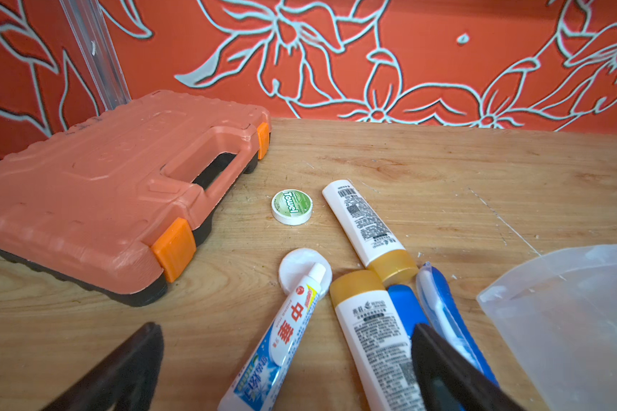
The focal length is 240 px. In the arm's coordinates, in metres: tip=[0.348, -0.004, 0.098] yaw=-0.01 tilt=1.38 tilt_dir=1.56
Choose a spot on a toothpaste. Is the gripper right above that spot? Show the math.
Toothpaste: pixel (278, 345)
Spot straight below the gripper: (285, 405)
Offset right in the picture ~ -0.005 m
Offset up in the picture ~ 0.025 m
Picture right, in the arm's axes = (cos(yaw), sin(yaw)) = (cos(-0.01), sin(-0.01)) = (1.000, -0.010)
Picture up, in the arm's axes = (-sin(yaw), cos(yaw)) = (0.010, 1.000)
Move = offset right * picture right + offset up * picture up = -0.005 * (1.000, -0.010) + 0.025 * (0.010, 1.000) = (-0.005, 0.025) m
New position = tip + move = (0.348, -0.004) + (-0.005, 0.025) = (0.343, 0.021) m
Distance to move = sqrt((-0.005)**2 + 0.025**2) = 0.025 m
Lined up (within 0.02 m)? 0.025 >= 0.02, so no
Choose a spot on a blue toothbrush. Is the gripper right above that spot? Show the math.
Blue toothbrush: pixel (442, 310)
Spot straight below the gripper: (285, 405)
Offset right in the picture ~ 0.117 m
Offset up in the picture ~ 0.050 m
Picture right, in the arm's axes = (cos(yaw), sin(yaw)) = (cos(-0.01), sin(-0.01)) = (1.000, -0.010)
Picture up, in the arm's axes = (-sin(yaw), cos(yaw)) = (0.010, 1.000)
Move = offset right * picture right + offset up * picture up = 0.117 * (1.000, -0.010) + 0.050 * (0.010, 1.000) = (0.118, 0.049) m
New position = tip + move = (0.348, -0.004) + (0.118, 0.049) = (0.466, 0.045) m
Distance to move = sqrt(0.118**2 + 0.049**2) = 0.128 m
Lined up (within 0.02 m)? 0.128 >= 0.02, so no
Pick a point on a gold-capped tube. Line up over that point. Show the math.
Gold-capped tube: pixel (363, 224)
Spot straight below the gripper: (285, 405)
Offset right in the picture ~ 0.073 m
Offset up in the picture ~ 0.125 m
Picture right, in the arm's axes = (cos(yaw), sin(yaw)) = (cos(-0.01), sin(-0.01)) = (1.000, -0.010)
Picture up, in the arm's axes = (-sin(yaw), cos(yaw)) = (0.010, 1.000)
Move = offset right * picture right + offset up * picture up = 0.073 * (1.000, -0.010) + 0.125 * (0.010, 1.000) = (0.074, 0.124) m
New position = tip + move = (0.348, -0.004) + (0.074, 0.124) = (0.422, 0.120) m
Distance to move = sqrt(0.074**2 + 0.124**2) = 0.144 m
Lined up to begin with (within 0.02 m)? 0.144 >= 0.02, so no
